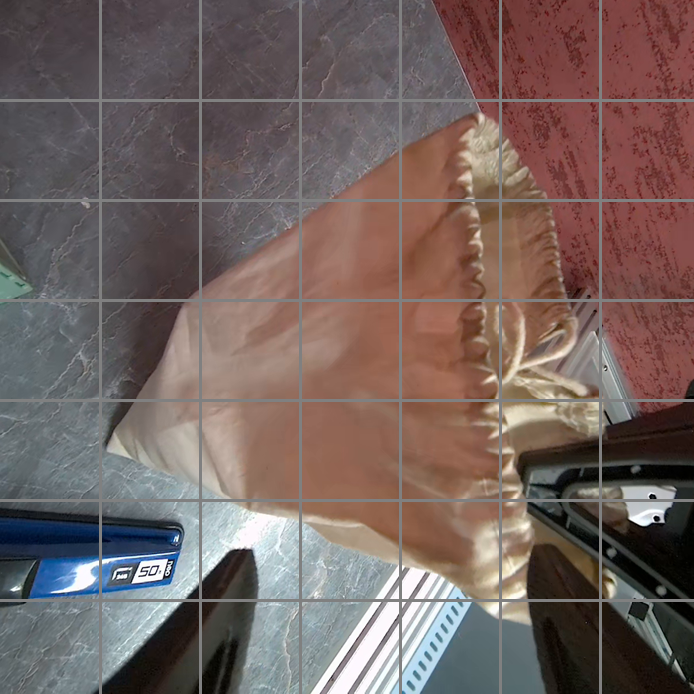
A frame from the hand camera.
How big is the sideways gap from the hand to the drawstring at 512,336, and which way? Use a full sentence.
The left/right displacement of the drawstring at 512,336 relative to the tool tip is 3.7 centimetres right.
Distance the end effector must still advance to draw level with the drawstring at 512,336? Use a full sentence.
The drawstring at 512,336 lies ahead of the gripper tips, along the gripper axis, by 4.5 centimetres.
